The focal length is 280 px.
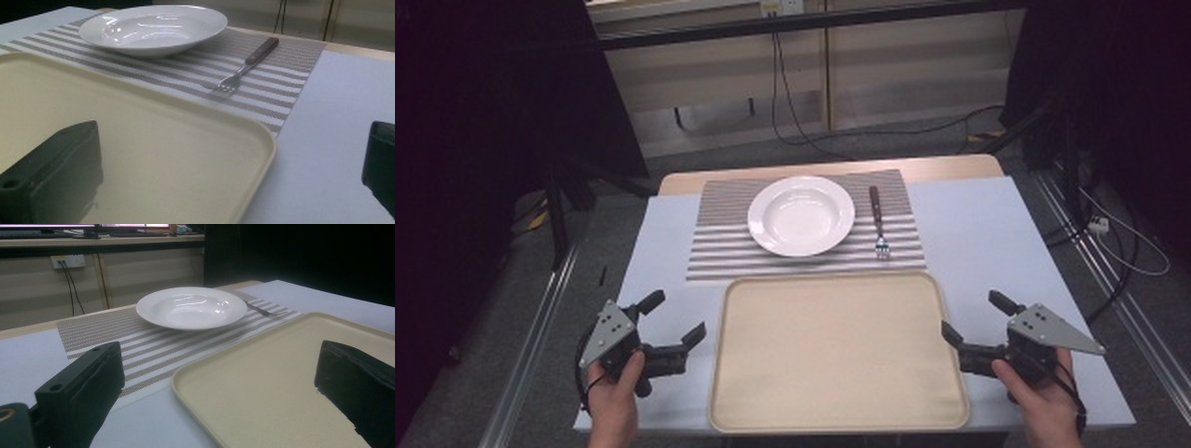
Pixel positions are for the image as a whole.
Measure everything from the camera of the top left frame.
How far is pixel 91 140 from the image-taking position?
0.275 feet

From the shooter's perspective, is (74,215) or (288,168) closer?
(74,215)

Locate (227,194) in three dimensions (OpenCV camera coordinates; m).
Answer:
(0.020, 0.053, 0.181)

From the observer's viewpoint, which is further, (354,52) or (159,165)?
(354,52)

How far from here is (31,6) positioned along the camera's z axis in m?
0.865

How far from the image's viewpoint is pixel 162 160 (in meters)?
0.211

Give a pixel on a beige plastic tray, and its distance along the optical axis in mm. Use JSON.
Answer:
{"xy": [126, 132], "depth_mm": 243}

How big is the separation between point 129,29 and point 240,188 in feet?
1.171

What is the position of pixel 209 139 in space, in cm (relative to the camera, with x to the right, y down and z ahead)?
(1.0, 2.2, 23.0)

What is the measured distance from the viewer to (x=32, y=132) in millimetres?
247

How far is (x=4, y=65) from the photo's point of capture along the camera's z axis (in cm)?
37.0

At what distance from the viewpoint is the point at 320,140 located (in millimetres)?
230

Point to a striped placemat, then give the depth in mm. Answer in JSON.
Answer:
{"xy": [282, 79], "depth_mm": 326}

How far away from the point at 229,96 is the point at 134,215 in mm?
163

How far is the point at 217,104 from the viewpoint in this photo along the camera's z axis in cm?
28.4

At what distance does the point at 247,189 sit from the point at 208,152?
0.153ft

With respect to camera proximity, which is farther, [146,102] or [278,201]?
[146,102]

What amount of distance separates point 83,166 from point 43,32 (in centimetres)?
50.2

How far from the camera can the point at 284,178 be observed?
7.74 inches
